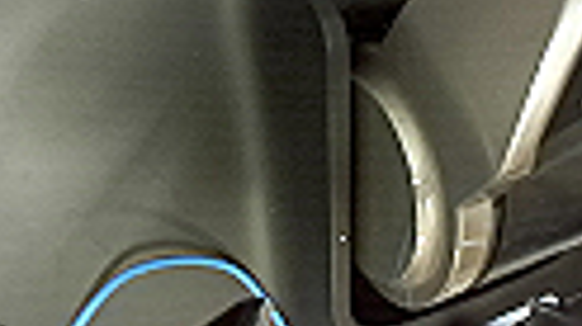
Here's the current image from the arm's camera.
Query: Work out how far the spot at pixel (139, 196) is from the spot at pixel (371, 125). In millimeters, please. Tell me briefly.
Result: Close to 110 millimetres.
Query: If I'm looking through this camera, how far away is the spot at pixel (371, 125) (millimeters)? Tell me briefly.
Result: I'd estimate 181 millimetres.
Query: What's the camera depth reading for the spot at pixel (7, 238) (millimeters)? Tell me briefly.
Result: 183 millimetres or so.
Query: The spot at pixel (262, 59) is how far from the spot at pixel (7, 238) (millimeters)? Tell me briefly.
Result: About 133 millimetres.
